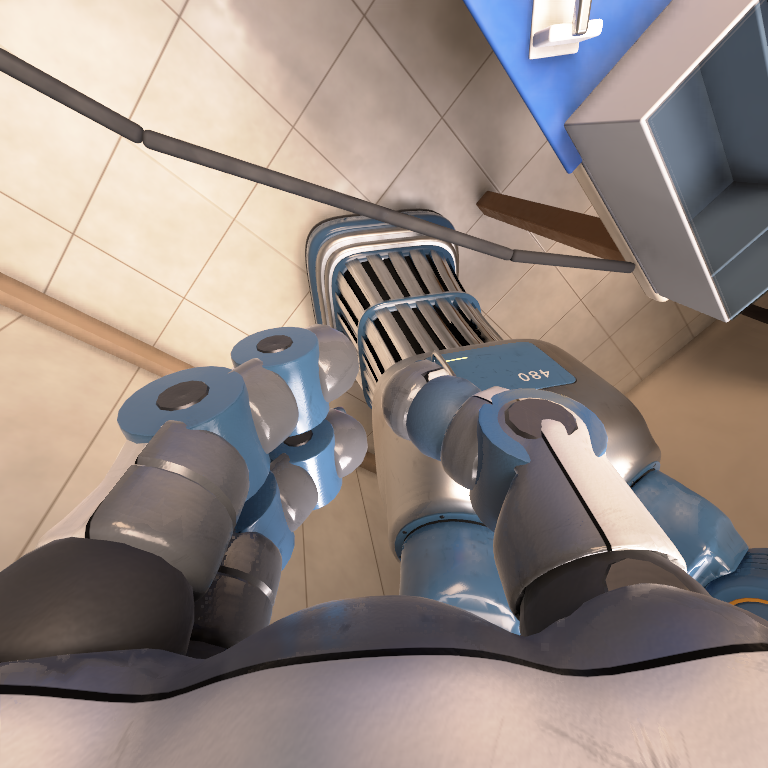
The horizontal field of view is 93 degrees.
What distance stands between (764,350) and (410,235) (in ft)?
5.515

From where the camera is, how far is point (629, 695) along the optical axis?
0.033 m

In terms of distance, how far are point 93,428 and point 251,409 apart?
3.528 ft

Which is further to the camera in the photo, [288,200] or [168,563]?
[288,200]

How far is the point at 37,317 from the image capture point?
1.008 m

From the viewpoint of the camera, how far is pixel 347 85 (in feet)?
3.108

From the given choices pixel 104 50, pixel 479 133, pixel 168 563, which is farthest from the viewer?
pixel 479 133

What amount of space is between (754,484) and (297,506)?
1972mm

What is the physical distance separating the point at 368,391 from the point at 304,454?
792mm

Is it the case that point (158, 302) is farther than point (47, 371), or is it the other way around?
point (158, 302)

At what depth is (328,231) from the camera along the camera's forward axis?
1007 mm

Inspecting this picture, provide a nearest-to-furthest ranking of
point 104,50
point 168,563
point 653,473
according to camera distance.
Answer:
1. point 168,563
2. point 653,473
3. point 104,50

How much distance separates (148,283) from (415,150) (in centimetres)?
89.8

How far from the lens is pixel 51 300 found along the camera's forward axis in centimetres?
104.8

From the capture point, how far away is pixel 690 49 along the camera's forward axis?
1.128 ft

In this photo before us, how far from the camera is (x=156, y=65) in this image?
2.781 ft

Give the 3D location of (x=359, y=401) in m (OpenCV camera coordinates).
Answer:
(-0.104, 0.074, 1.526)

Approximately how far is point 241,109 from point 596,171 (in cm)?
89.7

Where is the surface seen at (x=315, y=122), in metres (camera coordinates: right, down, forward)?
(-0.185, -0.708, 0.974)

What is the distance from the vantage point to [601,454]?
0.071m

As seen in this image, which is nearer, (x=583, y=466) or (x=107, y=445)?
(x=583, y=466)

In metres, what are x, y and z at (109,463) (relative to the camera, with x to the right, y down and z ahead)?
(-0.652, 0.189, 0.855)

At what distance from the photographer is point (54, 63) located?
0.810 meters
